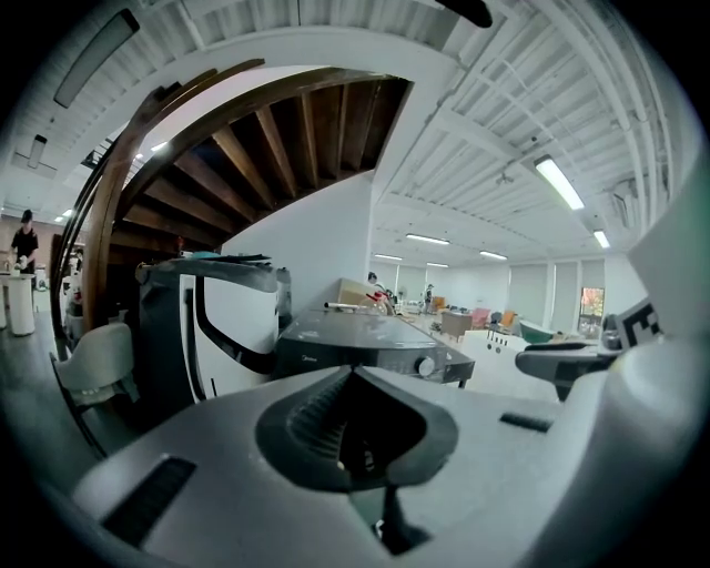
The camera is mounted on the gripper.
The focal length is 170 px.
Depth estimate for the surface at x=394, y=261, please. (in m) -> 5.87
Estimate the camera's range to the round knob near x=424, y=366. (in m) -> 0.50
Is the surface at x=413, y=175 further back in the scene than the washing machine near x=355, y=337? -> yes
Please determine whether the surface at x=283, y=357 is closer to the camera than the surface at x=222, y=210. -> yes
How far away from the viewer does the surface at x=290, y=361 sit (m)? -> 0.47
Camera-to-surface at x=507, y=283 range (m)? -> 4.58
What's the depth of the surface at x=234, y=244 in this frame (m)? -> 1.68
